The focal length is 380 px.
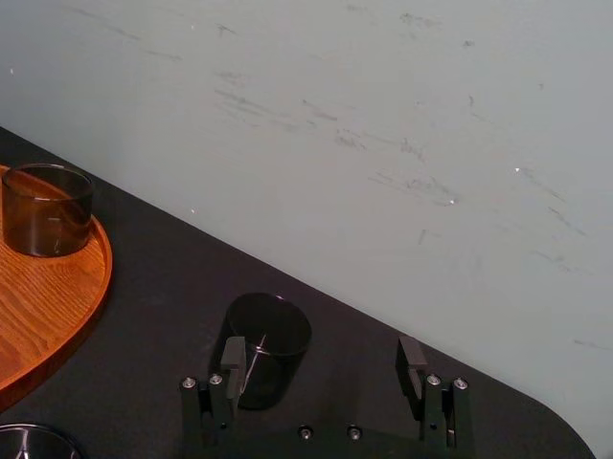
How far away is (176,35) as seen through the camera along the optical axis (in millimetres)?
400

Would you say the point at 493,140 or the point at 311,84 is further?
the point at 311,84

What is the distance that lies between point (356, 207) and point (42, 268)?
0.295m

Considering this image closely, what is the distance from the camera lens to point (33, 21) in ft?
1.473

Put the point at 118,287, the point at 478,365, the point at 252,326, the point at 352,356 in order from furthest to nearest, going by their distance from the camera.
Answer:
1. the point at 478,365
2. the point at 352,356
3. the point at 118,287
4. the point at 252,326

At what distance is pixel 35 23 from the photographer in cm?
44.9

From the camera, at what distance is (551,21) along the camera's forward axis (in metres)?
0.300

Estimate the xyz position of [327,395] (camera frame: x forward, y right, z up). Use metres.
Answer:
(0.309, 0.015, -0.132)

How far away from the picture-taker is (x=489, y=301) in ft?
1.288

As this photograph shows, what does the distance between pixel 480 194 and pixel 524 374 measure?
20.8cm

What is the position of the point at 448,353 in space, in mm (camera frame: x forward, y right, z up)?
(426, 159, -134)

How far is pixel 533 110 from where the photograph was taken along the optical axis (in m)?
0.324

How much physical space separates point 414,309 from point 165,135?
0.352m

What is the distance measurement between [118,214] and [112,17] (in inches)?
8.65

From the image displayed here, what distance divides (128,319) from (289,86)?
0.265m

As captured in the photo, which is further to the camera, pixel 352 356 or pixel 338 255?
pixel 338 255

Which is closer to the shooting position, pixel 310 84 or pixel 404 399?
pixel 404 399

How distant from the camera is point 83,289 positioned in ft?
1.017

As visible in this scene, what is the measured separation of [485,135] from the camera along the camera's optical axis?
1.122ft

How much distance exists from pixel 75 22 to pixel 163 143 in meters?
0.168

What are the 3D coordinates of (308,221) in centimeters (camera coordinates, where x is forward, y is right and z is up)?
(42.5, 0.0, 1.6)

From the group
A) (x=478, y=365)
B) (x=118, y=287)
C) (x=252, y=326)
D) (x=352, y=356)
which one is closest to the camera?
(x=252, y=326)

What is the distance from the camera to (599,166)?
1.060 ft
